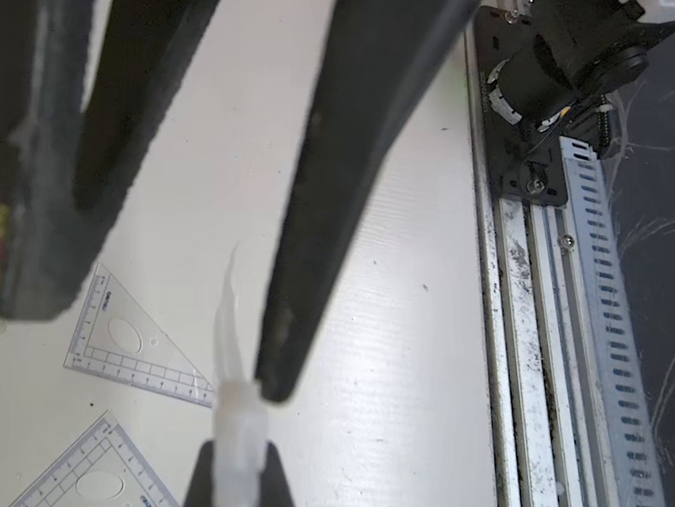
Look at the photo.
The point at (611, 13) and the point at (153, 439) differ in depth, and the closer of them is the point at (153, 439).
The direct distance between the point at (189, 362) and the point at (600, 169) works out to 16.4 in.
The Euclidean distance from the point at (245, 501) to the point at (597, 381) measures 17.2 in.
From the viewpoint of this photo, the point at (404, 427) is 15.7 in away.
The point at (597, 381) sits 18.2 in from the camera.
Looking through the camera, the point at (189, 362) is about 13.9 in away.
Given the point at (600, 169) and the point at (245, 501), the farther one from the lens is the point at (600, 169).
